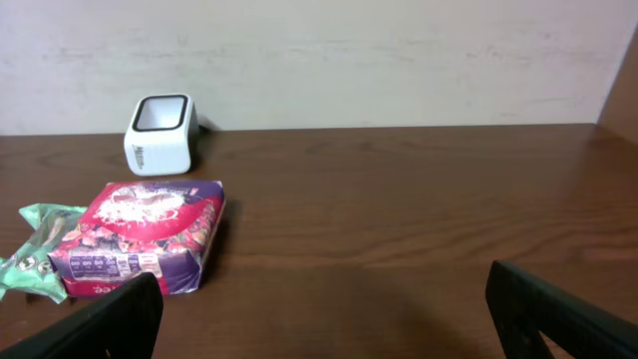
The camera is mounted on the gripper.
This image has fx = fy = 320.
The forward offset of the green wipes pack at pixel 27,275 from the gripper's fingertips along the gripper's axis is 13.9 centimetres.
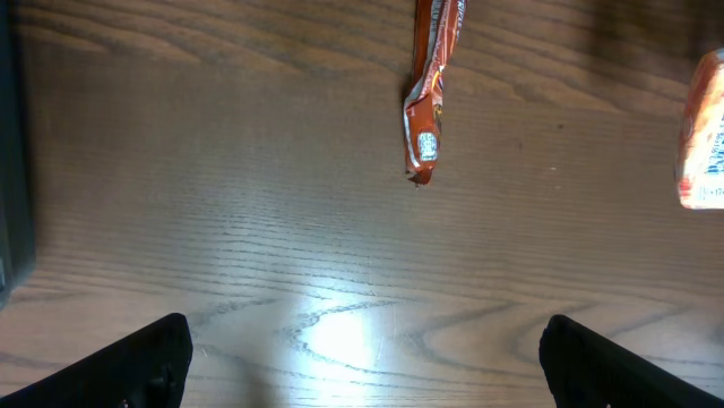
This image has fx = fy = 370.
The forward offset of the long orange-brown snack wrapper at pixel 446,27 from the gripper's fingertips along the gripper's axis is 19.9 centimetres.
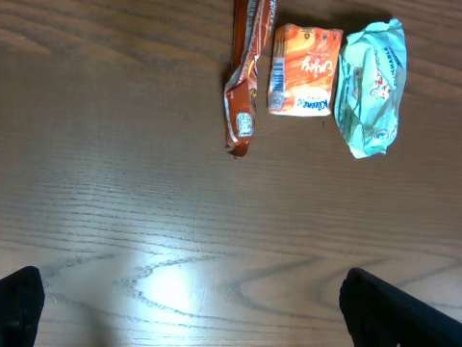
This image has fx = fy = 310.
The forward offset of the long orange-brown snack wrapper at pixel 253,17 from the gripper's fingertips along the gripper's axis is 20.5 centimetres.
